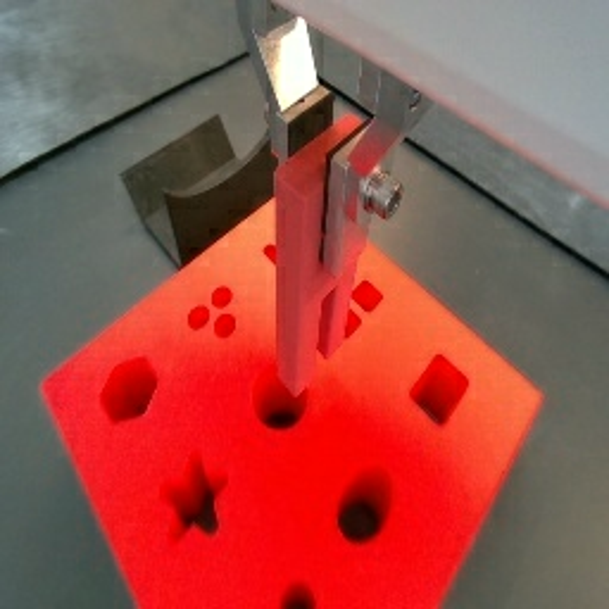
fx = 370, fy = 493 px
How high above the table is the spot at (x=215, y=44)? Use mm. 22mm
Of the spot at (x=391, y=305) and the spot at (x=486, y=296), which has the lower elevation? the spot at (x=486, y=296)
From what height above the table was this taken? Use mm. 258mm
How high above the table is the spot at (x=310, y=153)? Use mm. 186mm
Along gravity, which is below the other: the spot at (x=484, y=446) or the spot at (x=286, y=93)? the spot at (x=484, y=446)
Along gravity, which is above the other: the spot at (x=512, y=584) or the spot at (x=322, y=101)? the spot at (x=322, y=101)
